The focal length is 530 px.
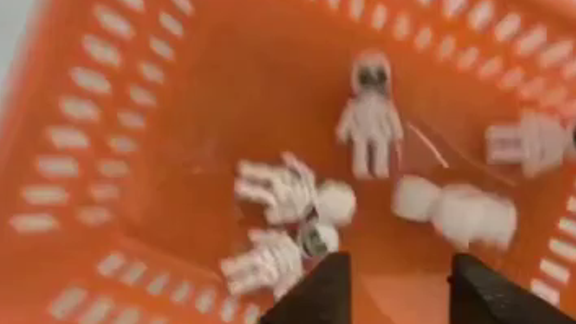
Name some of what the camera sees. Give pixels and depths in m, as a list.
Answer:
- orange basket [170, 51]: 0.154 m

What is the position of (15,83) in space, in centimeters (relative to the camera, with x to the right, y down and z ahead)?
(-5.2, -1.5, 11.0)

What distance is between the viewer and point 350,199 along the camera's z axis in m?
0.15

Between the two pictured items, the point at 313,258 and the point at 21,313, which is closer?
the point at 21,313

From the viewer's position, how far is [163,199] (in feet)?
0.54

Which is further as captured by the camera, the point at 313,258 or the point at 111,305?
the point at 313,258

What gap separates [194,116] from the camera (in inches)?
6.42

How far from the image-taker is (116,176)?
154 mm

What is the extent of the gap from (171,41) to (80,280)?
6.8 cm

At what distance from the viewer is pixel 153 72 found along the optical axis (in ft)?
0.49

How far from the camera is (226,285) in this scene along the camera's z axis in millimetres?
161

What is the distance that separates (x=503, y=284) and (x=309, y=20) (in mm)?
102

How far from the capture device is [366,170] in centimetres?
15.4

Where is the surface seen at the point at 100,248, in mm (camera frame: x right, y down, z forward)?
(-51, 24, 154)

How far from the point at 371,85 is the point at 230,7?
48 millimetres

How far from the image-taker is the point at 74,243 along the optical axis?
144 mm

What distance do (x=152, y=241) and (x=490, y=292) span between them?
11.0 cm
